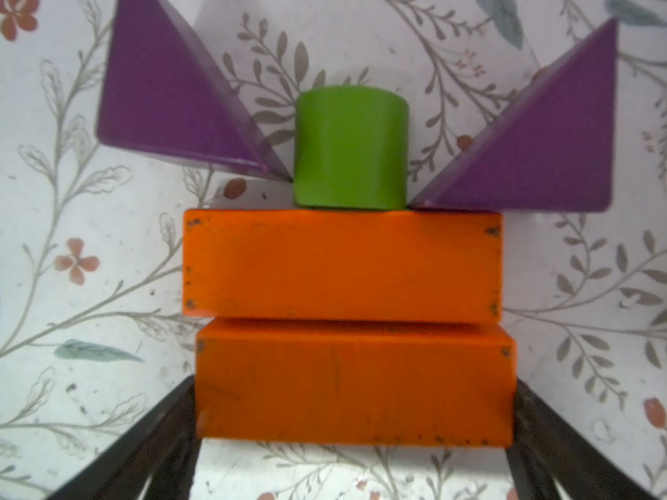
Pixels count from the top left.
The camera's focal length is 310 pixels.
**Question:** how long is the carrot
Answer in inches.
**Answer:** 3.5 inches.

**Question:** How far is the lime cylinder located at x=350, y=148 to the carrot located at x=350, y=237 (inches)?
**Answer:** 0.9 inches.

